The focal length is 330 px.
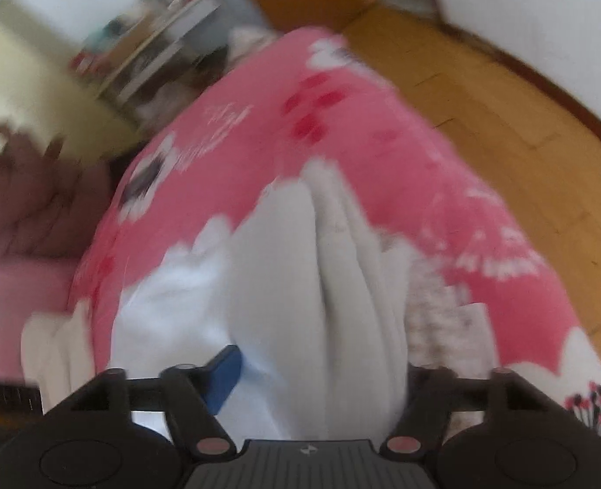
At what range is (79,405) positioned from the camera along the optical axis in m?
0.062

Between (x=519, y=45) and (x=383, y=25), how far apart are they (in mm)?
949

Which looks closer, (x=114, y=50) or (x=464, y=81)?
(x=464, y=81)

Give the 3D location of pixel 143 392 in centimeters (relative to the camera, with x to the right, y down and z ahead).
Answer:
(-4.4, 4.0, 7.6)

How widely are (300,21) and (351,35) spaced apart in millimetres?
295

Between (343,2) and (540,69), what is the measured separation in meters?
1.234

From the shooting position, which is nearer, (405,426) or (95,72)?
(405,426)

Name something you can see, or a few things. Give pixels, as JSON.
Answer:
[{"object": "pink blanket", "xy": [399, 158]}]

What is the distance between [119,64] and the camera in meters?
1.332

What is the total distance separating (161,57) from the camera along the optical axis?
1.359m

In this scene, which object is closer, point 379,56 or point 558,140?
point 558,140

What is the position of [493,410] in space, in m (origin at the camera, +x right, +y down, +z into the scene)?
(0.044, 0.037, 0.057)

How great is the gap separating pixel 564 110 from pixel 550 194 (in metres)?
0.352

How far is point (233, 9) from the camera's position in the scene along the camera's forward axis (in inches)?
51.61

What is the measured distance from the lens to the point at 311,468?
0.045m

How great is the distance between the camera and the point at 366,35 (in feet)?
4.814

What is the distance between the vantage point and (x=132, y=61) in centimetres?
132.1

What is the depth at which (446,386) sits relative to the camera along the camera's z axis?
0.075 metres
